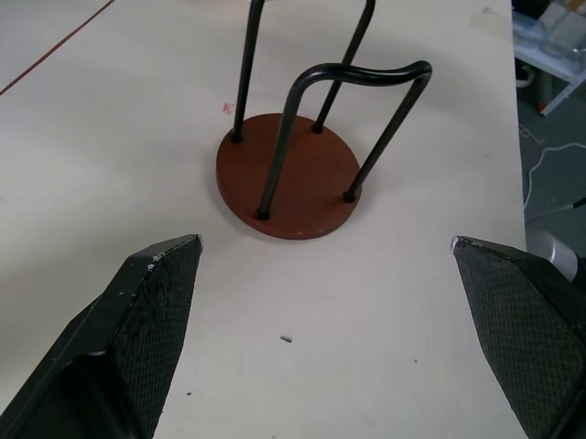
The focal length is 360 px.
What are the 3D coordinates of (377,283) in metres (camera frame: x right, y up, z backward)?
(0.057, -0.043, -0.243)

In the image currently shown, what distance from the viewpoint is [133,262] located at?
0.246ft

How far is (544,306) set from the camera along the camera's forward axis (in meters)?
0.067

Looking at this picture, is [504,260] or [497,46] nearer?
[504,260]

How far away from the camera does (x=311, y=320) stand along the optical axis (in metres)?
0.220

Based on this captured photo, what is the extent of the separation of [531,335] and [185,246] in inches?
3.12

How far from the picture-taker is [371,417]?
204 millimetres

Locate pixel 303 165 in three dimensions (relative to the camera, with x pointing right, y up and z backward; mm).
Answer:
(8, 39, -262)

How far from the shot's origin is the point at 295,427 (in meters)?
0.192

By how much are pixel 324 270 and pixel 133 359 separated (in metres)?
0.183

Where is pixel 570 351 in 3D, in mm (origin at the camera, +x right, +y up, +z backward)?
(48, -23, -61)

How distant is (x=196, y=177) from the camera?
0.809 feet

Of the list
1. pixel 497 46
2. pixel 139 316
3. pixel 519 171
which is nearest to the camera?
pixel 139 316

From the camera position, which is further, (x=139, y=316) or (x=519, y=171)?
(x=519, y=171)

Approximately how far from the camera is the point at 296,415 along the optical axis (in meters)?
0.195

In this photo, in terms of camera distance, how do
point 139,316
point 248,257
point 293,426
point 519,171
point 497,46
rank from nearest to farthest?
point 139,316 < point 293,426 < point 248,257 < point 519,171 < point 497,46

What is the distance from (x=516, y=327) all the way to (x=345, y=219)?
0.579 ft

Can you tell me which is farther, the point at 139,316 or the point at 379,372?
the point at 379,372

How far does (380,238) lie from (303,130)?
10.0 cm

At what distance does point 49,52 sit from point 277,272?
0.238 meters

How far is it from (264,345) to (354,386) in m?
0.059

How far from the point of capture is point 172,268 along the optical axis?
0.082 meters

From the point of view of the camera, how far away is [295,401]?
7.79 inches
